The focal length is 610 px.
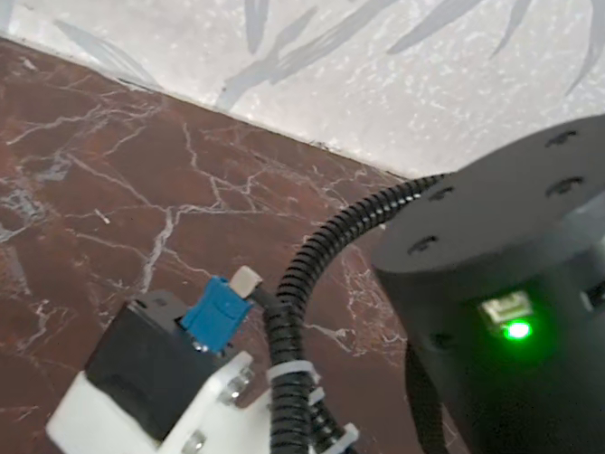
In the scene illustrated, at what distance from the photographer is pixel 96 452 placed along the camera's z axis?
0.158 meters

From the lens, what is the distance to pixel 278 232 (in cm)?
46.7

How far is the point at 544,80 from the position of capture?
0.703 metres

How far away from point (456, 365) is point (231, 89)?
1.608 feet

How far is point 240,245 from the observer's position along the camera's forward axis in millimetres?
428

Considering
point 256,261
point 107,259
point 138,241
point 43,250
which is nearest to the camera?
point 43,250

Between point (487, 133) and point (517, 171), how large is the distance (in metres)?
0.620

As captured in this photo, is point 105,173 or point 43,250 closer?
point 43,250

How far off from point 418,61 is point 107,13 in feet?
0.986

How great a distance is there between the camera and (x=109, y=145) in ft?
1.386

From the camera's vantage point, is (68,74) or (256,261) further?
(68,74)

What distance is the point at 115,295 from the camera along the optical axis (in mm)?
333

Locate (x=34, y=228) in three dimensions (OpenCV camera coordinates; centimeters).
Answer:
(-15.3, 0.1, 33.3)

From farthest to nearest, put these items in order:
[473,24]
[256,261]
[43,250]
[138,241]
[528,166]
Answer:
1. [473,24]
2. [256,261]
3. [138,241]
4. [43,250]
5. [528,166]

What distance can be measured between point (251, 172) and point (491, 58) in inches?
11.84

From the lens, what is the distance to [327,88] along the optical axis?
0.615 metres

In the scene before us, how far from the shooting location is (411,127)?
685 millimetres

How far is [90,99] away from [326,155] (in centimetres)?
23.6

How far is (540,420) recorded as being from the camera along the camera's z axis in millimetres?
117

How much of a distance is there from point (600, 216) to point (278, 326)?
0.272ft

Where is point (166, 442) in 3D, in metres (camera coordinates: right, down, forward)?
(-0.036, 0.053, 0.153)

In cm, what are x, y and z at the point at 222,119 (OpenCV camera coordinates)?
(-7.3, -8.4, 53.2)
